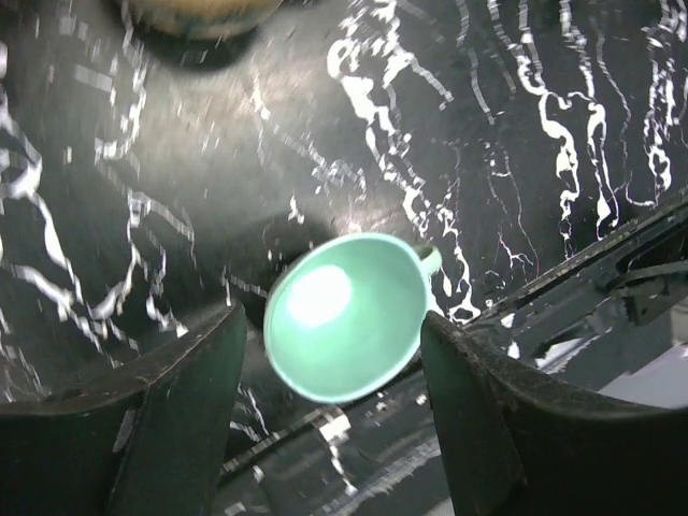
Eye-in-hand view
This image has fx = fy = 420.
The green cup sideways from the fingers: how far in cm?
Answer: right by 0.9 centimetres
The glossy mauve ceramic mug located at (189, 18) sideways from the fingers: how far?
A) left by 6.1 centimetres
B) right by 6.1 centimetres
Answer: A) left by 6.1 centimetres
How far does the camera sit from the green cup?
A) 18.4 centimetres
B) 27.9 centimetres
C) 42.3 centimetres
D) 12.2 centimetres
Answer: B) 27.9 centimetres
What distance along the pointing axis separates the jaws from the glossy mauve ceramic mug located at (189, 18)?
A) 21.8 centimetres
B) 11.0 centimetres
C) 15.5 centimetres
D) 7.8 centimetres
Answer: B) 11.0 centimetres
